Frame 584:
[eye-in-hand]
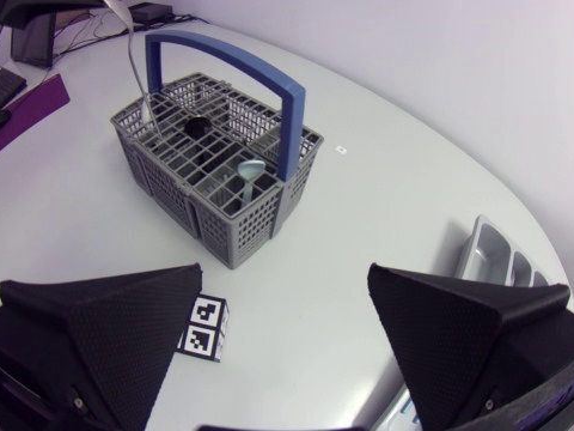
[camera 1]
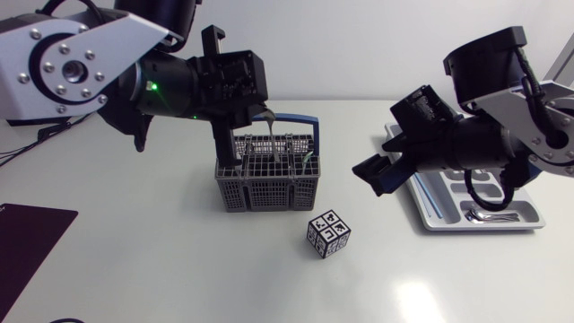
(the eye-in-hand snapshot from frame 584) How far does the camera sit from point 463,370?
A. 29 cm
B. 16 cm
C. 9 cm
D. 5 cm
D
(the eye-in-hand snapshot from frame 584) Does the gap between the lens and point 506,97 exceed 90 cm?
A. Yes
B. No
B
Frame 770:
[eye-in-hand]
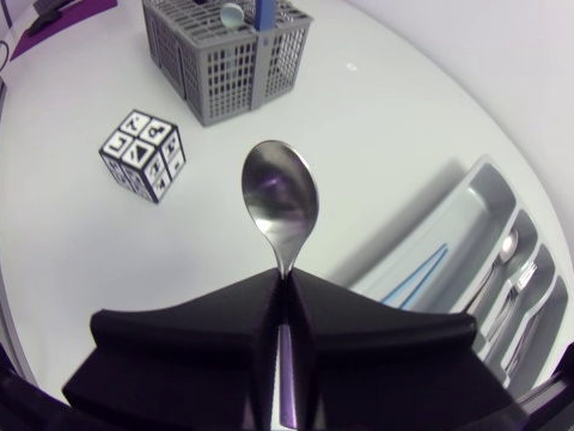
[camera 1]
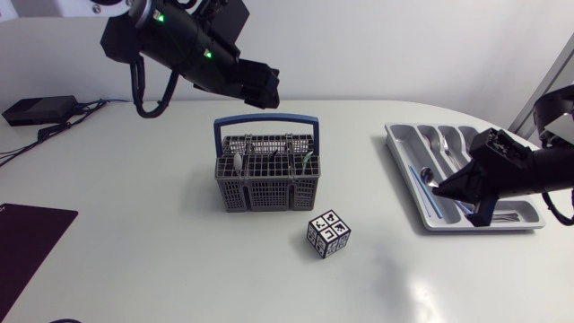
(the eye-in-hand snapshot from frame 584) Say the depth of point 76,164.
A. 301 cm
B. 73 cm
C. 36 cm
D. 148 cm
C
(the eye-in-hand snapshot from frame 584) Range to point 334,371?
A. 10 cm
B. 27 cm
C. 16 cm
B
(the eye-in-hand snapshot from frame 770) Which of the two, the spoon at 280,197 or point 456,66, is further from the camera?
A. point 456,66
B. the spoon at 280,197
A
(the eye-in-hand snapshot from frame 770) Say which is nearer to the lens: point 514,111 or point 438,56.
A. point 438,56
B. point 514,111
B
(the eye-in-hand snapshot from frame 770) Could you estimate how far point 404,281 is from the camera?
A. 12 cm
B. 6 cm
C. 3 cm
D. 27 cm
D
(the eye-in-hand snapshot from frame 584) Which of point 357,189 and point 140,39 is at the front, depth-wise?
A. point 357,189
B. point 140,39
A
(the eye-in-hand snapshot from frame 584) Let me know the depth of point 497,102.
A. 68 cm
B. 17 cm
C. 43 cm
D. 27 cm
C
